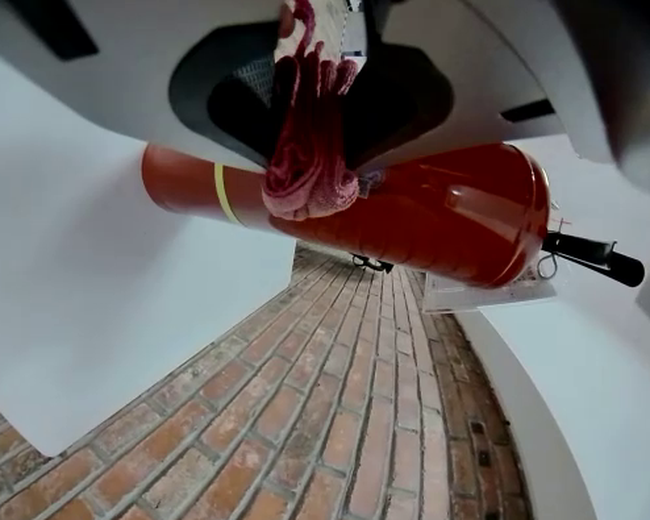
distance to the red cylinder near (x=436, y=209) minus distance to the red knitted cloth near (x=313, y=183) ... 29 mm
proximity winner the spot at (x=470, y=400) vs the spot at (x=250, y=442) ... the spot at (x=250, y=442)
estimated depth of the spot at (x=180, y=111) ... 41 mm
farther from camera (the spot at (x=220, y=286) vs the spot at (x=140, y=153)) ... the spot at (x=220, y=286)
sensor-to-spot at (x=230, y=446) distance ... 205 mm
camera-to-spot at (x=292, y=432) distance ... 257 mm
